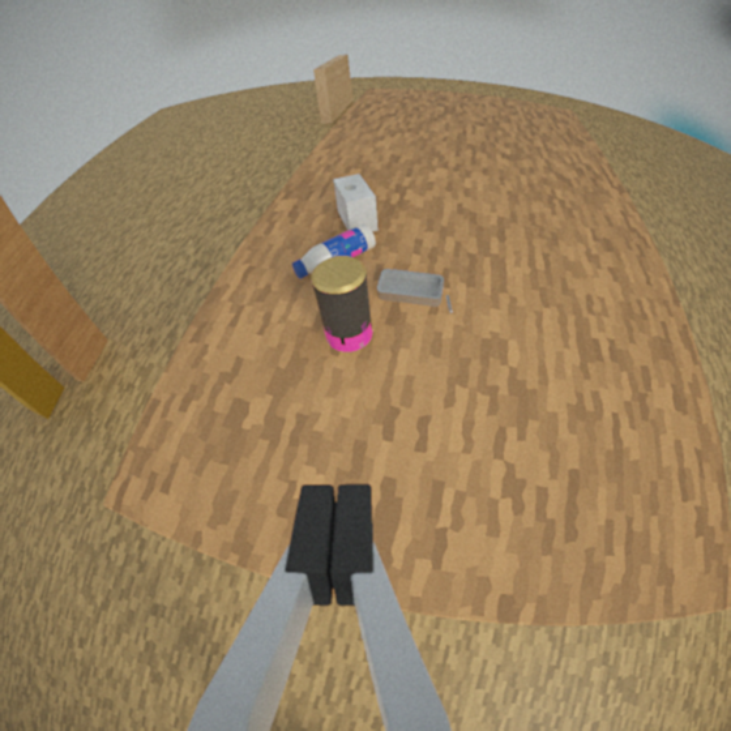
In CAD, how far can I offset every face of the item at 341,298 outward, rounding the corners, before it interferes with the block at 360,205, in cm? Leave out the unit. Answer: 20.2
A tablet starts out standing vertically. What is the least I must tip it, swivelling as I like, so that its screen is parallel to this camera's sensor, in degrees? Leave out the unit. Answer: 56
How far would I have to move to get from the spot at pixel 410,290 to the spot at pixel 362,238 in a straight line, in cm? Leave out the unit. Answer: 12.6
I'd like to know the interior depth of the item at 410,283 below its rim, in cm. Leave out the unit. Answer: 1.2
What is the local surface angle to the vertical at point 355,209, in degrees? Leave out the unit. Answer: 1
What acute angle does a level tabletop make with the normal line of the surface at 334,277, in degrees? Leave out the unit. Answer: 90
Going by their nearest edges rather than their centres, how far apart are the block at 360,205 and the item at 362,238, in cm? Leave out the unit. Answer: 1.9
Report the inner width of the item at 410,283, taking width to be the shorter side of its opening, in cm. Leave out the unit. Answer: 4.3
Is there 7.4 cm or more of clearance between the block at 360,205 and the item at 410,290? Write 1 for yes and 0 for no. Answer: 1
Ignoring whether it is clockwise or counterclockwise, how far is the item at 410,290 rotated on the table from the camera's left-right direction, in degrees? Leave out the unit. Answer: 13
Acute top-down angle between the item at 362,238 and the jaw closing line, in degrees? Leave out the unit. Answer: 33
